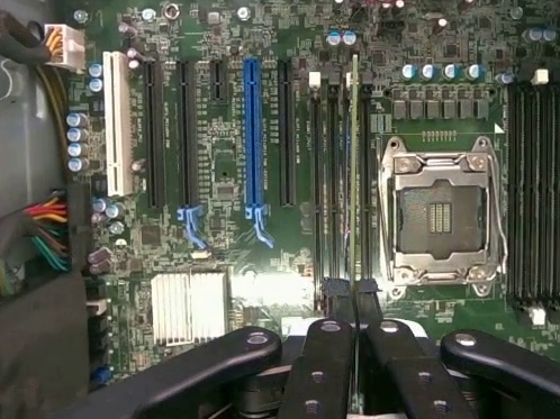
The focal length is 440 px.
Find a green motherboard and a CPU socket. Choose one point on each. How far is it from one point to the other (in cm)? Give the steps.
Green motherboard: pixel (191, 47), depth ≈ 27.5 cm
CPU socket: pixel (441, 238), depth ≈ 28.1 cm
Gap across the image ≈ 19.8 cm
Depth gap = 28.1 - 27.5 = 0.6 cm
Straight-line distance = √(gap across the image² + depth gap²) = √(19.8² + 0.6²) = 19.8 cm
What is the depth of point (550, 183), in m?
0.280
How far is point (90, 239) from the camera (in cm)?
27.3
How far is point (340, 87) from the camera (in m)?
0.274
